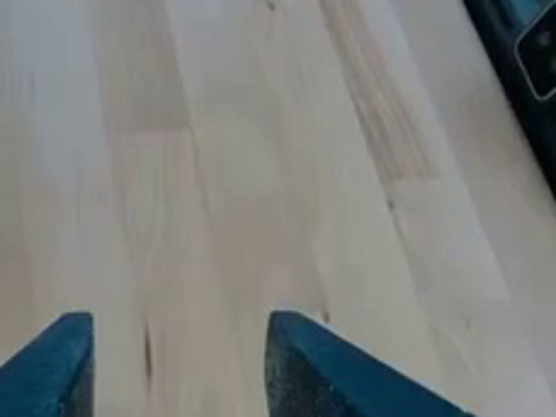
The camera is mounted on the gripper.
distance from the surface at (309, 73) to the surface at (438, 61) is roughly 8.1 centimetres
The range from the camera to the surface at (88, 243) is 37.4 centimetres.
The photo places the surface at (535, 362) at a depth of 40.5 centimetres.
From the camera's viewpoint, the closer of the surface at (309, 73) and the surface at (188, 282) is the surface at (188, 282).
The surface at (535, 362) lies at a distance from the surface at (188, 282) of about 16.8 centimetres.
As far as I can tell, the surface at (333, 132) is 44.6 centimetres from the camera.
Taking depth into account, the surface at (333, 132) and the surface at (489, 345) are 13.4 centimetres apart.
From the lens, the surface at (438, 61) is about 49.2 centimetres away.
